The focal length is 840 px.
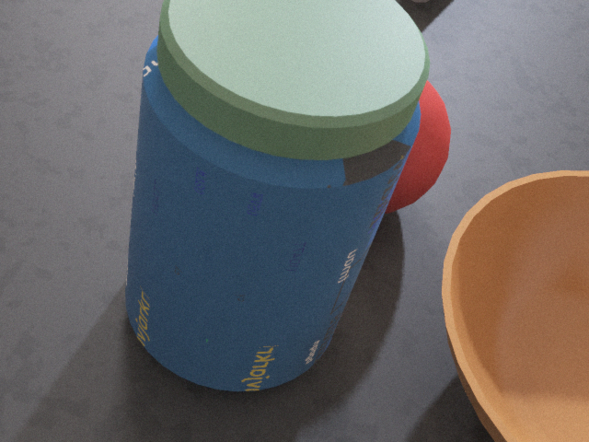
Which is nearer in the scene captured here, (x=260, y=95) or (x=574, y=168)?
(x=260, y=95)

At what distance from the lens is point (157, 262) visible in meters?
0.254

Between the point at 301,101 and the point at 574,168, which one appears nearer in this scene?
the point at 301,101

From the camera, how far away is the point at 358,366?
1.019ft

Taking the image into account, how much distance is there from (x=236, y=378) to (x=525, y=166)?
7.78 inches

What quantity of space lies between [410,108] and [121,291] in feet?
0.477

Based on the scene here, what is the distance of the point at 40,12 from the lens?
40.8cm

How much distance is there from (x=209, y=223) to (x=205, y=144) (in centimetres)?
2.5

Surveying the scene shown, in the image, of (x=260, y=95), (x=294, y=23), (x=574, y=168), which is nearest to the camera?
(x=260, y=95)

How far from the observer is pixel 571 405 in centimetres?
31.3

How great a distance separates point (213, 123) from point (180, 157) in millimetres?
16

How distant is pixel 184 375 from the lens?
0.285m

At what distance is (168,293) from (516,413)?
0.450ft

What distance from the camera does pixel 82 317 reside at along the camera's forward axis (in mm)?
301

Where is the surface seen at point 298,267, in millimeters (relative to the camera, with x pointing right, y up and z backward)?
(1, -13, -237)

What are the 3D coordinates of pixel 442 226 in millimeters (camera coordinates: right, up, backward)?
(65, -2, -367)

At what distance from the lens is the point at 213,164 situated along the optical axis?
0.211 meters

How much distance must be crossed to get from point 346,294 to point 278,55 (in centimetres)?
9.2

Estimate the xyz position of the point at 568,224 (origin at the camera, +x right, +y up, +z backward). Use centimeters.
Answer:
(11.2, -0.1, -34.2)

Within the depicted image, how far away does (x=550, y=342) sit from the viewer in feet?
1.086

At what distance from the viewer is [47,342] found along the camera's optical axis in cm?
29.2

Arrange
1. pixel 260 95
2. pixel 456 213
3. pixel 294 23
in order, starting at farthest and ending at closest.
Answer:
pixel 456 213 → pixel 294 23 → pixel 260 95

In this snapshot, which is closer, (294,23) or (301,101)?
(301,101)
